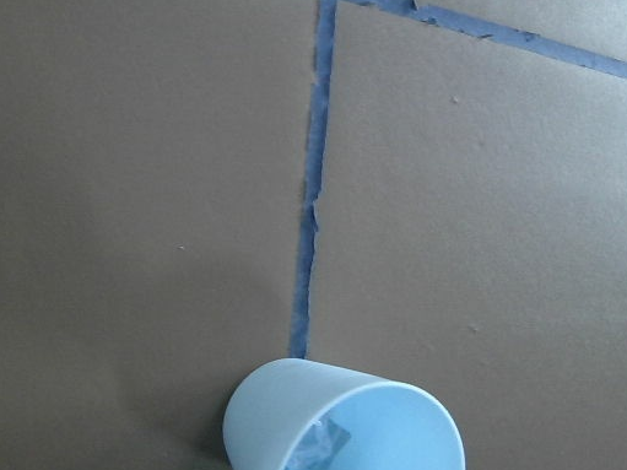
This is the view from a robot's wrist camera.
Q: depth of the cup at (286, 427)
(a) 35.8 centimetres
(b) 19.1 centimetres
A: (b)
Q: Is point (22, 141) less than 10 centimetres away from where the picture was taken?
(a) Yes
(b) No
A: (b)
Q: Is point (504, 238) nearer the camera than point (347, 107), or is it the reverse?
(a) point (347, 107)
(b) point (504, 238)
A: (a)
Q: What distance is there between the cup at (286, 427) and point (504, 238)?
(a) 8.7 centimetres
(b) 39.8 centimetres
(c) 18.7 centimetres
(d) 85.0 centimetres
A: (c)
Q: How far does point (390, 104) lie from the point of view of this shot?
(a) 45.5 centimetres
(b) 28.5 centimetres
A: (b)
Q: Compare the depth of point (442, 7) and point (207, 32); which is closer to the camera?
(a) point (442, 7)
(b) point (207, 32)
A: (b)
